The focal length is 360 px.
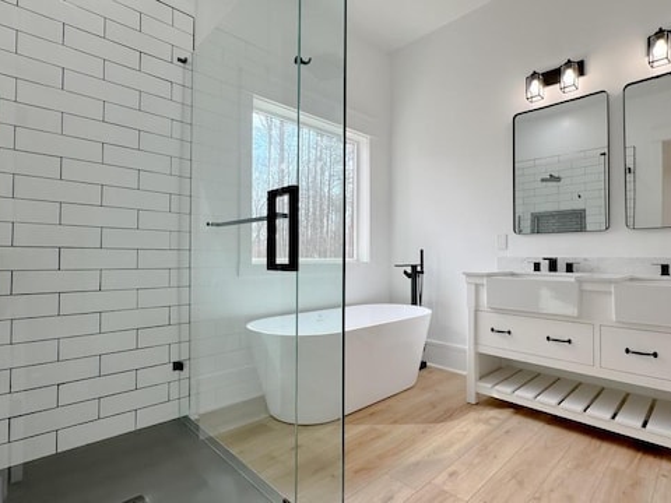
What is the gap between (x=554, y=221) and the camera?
2.43 meters

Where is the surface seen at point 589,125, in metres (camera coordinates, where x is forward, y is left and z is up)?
(2.28, -1.73, 0.86)

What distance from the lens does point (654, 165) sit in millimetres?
2011

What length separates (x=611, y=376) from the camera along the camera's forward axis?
1.76 m

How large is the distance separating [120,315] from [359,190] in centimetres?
225

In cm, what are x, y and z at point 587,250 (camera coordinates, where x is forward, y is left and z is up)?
(227, -171, 0)

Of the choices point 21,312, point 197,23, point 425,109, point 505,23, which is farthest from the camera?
point 425,109

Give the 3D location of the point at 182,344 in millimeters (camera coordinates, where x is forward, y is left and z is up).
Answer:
(2115, 850, -525)

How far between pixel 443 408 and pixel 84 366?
6.52 ft

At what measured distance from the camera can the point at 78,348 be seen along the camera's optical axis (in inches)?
72.1

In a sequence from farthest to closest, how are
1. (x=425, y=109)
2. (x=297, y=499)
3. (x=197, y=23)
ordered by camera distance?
(x=425, y=109) → (x=197, y=23) → (x=297, y=499)

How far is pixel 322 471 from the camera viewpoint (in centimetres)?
132

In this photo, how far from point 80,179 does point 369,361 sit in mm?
1829

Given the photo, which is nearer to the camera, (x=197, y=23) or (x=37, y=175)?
(x=37, y=175)

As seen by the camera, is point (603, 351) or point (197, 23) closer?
point (603, 351)

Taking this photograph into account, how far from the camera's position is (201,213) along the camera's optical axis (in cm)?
198

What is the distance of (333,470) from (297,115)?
1295 millimetres

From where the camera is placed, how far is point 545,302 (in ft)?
6.48

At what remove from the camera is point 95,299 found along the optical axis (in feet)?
6.14

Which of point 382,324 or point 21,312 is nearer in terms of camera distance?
point 21,312

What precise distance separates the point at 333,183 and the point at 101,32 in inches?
59.3

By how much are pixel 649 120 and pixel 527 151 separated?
72cm

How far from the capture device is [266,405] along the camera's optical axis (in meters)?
1.55
